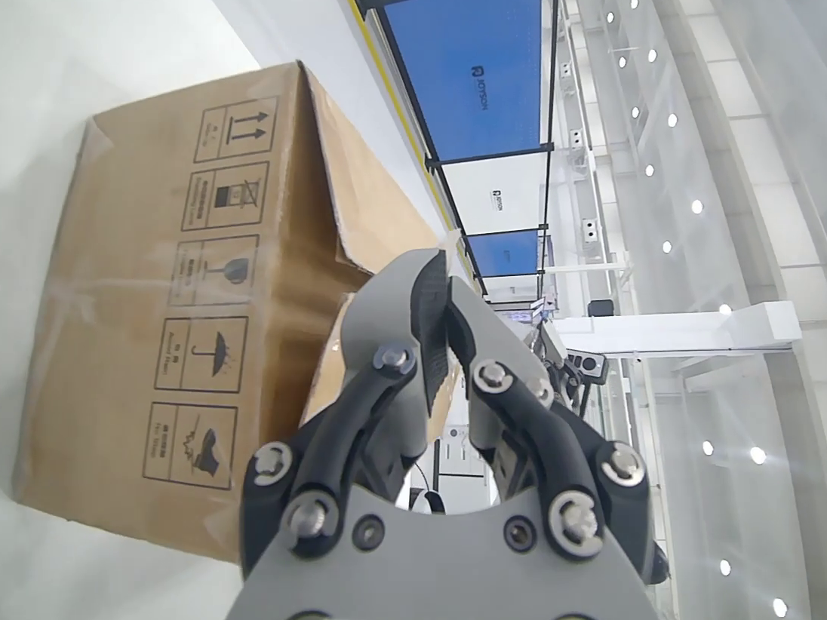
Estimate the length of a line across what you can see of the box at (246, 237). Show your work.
Actual size ≈ 23.6 cm
Edge pixels: (162, 544), (295, 64)
Apparent size = √((295 - 162)² + (544 - 64)²) = 498 px
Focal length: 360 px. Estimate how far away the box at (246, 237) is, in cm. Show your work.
Depth = focal length · actual size / apparent size = 360 · 23.6 / 498 = 17.1 cm
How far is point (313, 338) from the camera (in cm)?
18.4
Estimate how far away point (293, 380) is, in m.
0.167
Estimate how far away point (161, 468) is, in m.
0.151
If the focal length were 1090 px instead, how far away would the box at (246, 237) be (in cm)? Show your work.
Depth = focal length · actual size / apparent size = 1090 · 23.6 / 498 = 51.7 cm
